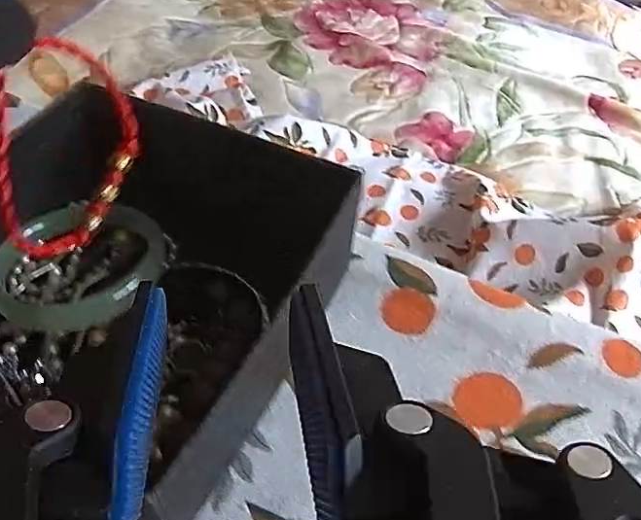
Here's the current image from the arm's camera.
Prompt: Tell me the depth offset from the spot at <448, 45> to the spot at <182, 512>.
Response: -78.5 cm

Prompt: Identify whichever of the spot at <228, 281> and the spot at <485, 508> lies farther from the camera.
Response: the spot at <228, 281>

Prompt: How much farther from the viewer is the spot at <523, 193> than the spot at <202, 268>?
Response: 46.9 cm

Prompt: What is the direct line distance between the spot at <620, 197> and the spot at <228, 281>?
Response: 64.7 cm

